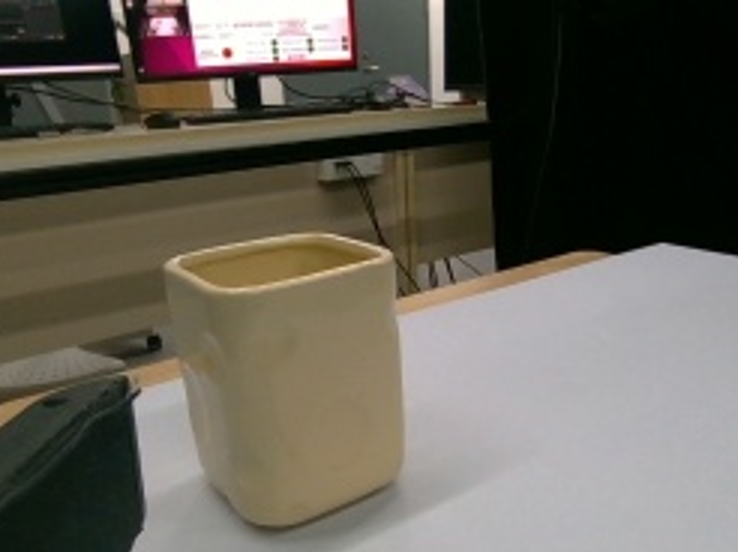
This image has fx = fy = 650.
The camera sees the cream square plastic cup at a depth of 24.1 centimeters.
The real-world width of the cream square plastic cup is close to 9.6 centimeters.
